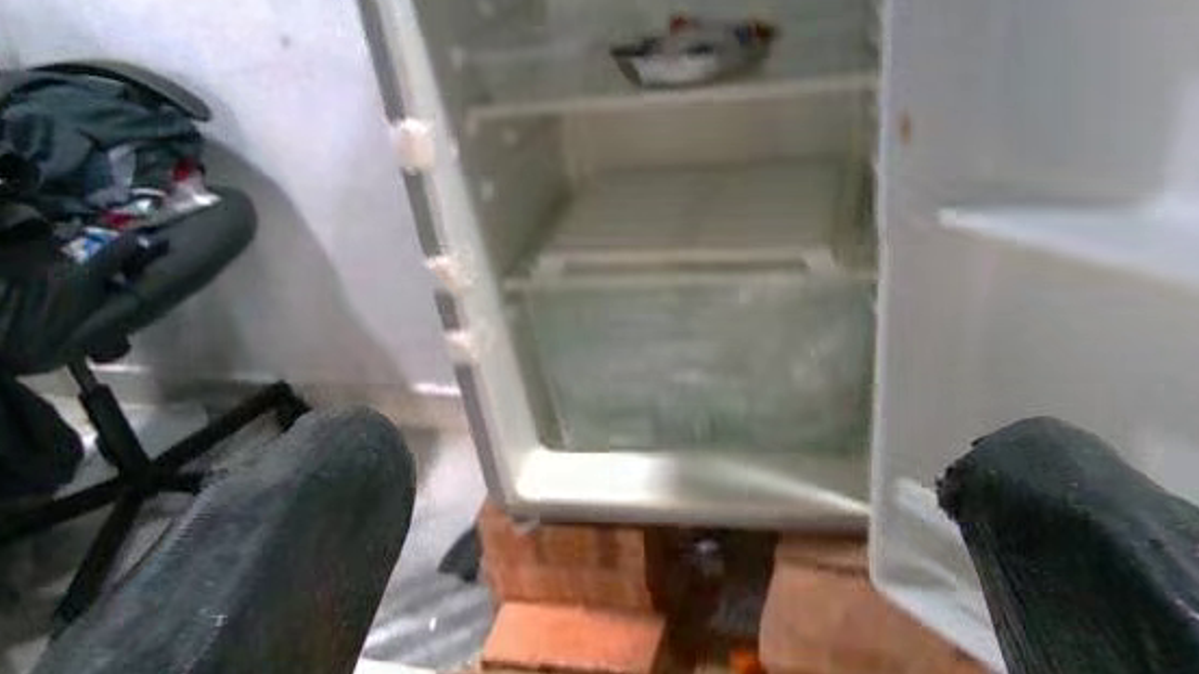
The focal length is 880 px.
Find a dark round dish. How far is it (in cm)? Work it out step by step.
Position in the image: (684, 46)
Edges: (610, 52), (770, 52)
Size in the image = 770 − 610 = 160 px
Actual size ≈ 14.4 cm
Depth = focal length × actual size / size in the image = 880 × 14.4 / 160 = 79.2 cm
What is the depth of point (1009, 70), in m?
0.491
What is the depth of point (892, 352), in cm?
61.6
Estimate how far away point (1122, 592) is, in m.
0.071
